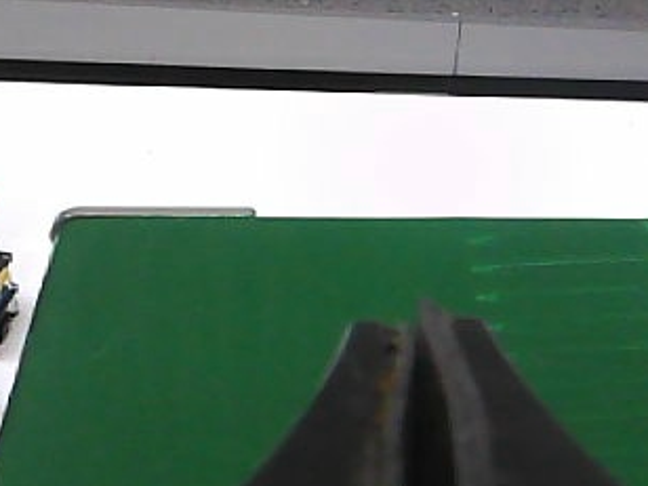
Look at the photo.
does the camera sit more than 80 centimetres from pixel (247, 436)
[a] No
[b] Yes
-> [a] No
